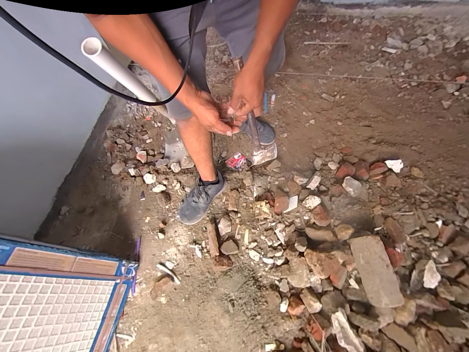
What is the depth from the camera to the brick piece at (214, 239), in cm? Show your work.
Edge pixels: (210, 221), (214, 257)
Actual size across the line of sight ≈ 14.0 cm
Size in the image = √((214 - 210)² + (257 - 221)²) = 36 px
Focal length ≈ 210 px
Distance from the camera = focal length × actual size / size in the image = 210 × 14.0 / 36 = 81.7 cm
